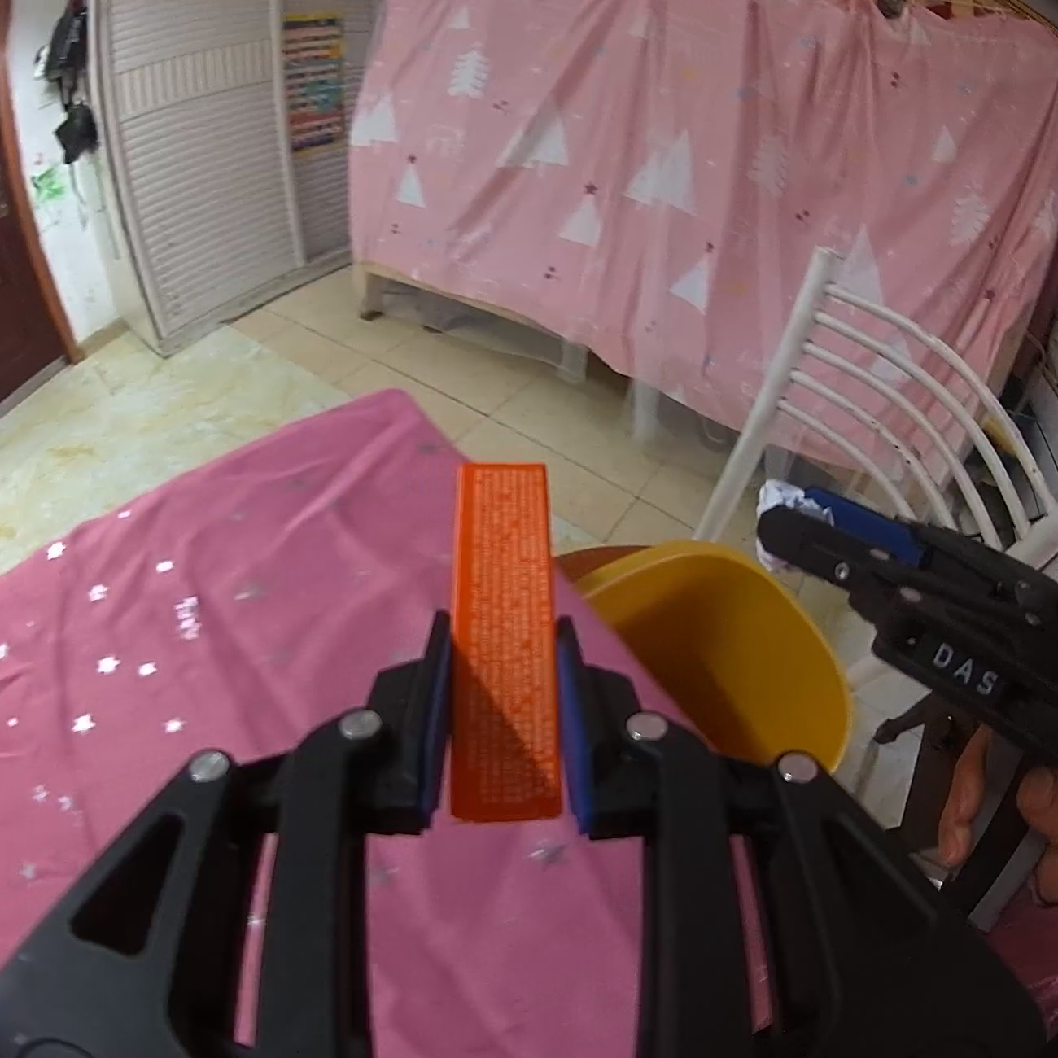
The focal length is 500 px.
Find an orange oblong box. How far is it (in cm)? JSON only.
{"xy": [505, 773], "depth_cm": 9.2}
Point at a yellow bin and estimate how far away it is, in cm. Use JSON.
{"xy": [705, 618], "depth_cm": 42.3}
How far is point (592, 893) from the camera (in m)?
0.140
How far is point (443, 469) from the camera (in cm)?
27.0
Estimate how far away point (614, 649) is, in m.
0.211
